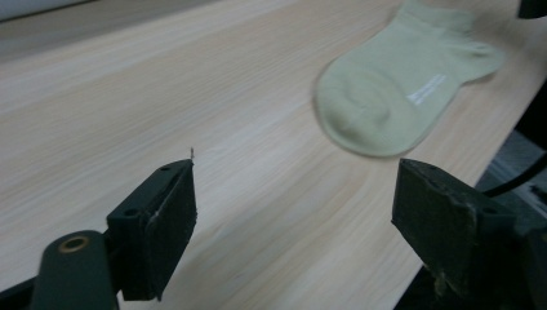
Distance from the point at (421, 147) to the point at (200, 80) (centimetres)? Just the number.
14.8
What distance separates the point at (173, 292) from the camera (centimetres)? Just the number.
11.5
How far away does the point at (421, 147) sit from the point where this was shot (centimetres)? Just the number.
18.4
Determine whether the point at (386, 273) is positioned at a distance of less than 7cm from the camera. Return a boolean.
False
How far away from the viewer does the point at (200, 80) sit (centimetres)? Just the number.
17.1
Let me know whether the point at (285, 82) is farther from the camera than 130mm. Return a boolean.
True
